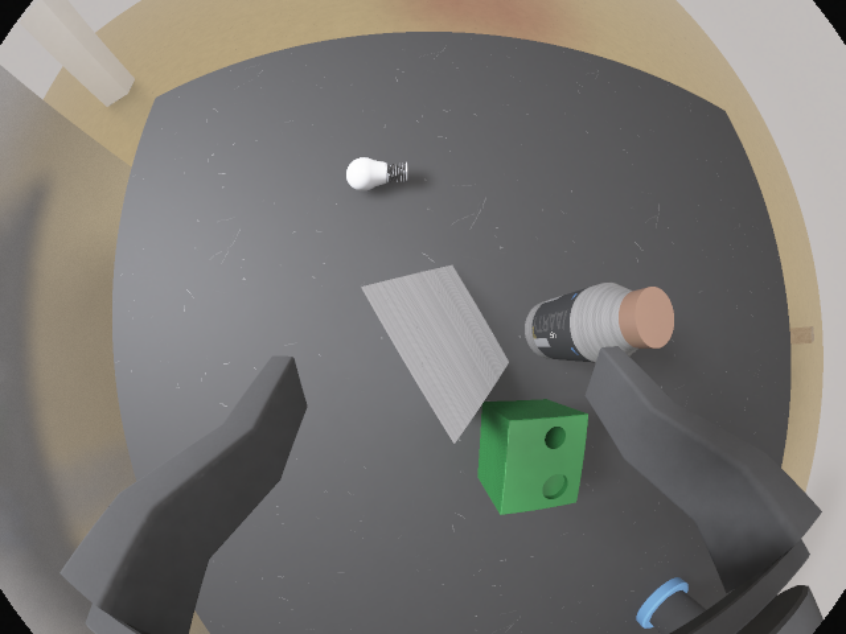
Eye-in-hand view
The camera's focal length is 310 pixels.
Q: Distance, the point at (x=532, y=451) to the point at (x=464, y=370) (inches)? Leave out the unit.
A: 2.6
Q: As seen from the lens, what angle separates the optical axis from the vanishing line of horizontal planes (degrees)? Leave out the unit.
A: 84
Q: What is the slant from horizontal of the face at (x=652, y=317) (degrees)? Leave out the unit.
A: 0
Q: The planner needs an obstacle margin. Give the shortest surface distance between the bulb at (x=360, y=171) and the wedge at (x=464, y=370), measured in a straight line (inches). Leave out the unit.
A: 3.0
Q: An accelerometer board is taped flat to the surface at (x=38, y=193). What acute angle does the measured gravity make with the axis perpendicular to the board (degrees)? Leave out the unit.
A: 90
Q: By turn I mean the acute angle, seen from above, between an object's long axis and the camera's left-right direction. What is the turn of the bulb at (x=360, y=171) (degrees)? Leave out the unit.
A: 4
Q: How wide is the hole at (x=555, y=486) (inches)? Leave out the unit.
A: 0.7
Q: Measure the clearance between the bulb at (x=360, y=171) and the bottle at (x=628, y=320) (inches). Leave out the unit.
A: 5.6
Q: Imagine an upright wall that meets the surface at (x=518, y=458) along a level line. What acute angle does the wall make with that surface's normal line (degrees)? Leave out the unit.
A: 0
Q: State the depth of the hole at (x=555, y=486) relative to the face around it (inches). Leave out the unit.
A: 0.2
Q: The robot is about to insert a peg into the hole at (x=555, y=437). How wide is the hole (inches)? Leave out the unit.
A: 0.6
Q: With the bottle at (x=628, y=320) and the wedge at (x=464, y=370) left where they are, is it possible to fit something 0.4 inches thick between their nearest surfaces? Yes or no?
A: Yes.
